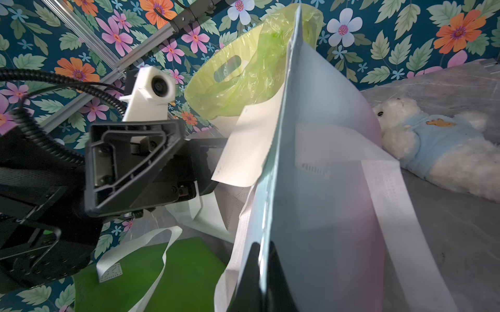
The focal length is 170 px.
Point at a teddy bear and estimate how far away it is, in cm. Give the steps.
Position in the image: (440, 146)
Edge pixels: (429, 181), (446, 116)
Size in pixels = sqrt((446 - 429)**2 + (181 - 116)**2) = 67 px
Real size ~ 10.8 cm
Depth = focal length * real size / size in pixels = 170 * 10.8 / 67 = 27.4 cm
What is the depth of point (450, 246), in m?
0.265
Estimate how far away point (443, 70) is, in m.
0.459
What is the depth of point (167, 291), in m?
0.254
